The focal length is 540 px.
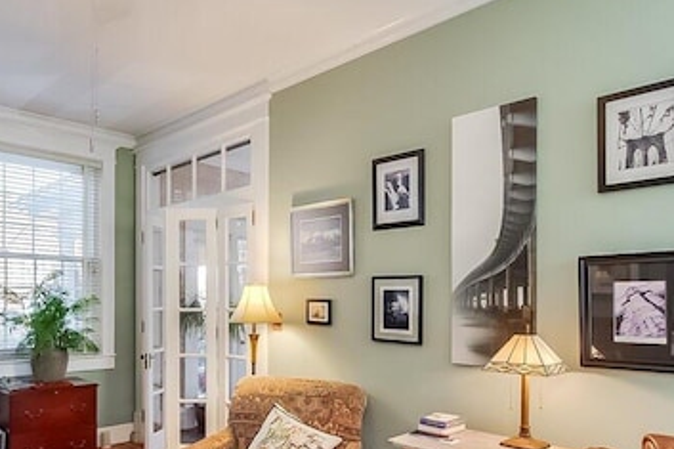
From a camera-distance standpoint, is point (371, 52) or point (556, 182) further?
point (371, 52)

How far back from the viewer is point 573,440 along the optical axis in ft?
8.12

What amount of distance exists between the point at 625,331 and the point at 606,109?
3.01ft

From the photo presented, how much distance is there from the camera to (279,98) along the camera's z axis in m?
3.84

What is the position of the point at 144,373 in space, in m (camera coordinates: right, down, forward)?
(-1.76, 1.36, 4.59)

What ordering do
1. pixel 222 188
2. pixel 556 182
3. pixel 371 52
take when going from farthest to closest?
pixel 222 188 → pixel 371 52 → pixel 556 182

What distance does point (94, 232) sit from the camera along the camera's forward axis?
4667 millimetres

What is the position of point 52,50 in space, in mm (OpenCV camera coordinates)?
(-1764, -1072, 3247)

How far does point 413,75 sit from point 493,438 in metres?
1.92

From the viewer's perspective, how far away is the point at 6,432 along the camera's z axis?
353cm

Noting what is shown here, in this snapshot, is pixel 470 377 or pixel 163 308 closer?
pixel 470 377

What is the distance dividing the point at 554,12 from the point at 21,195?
3.93 metres

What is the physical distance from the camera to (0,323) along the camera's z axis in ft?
13.0

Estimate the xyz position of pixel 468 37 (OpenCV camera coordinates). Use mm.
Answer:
(618, -909, 3025)

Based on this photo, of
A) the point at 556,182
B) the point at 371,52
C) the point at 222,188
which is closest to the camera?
the point at 556,182

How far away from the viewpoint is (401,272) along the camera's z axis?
10.3 ft

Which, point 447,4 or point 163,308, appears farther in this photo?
point 163,308

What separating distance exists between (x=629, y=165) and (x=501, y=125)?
1.93ft

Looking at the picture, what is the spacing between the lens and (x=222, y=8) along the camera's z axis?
296 centimetres

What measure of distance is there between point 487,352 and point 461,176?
884mm

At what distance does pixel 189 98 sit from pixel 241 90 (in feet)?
1.40

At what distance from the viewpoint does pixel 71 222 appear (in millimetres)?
4538

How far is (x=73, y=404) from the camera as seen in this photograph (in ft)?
12.8
